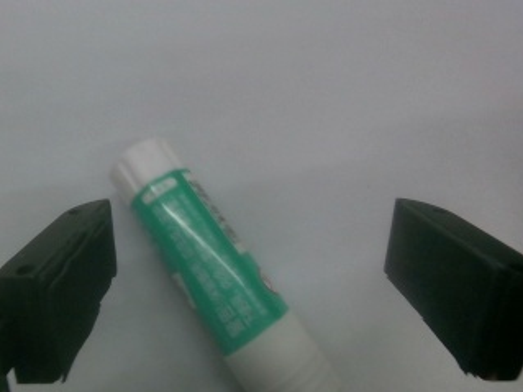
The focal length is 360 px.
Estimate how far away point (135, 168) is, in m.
0.12
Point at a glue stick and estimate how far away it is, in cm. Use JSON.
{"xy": [277, 363], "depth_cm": 9.7}
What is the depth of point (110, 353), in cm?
11.4
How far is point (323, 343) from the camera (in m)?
0.12
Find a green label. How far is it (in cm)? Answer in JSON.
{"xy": [238, 305], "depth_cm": 10.2}
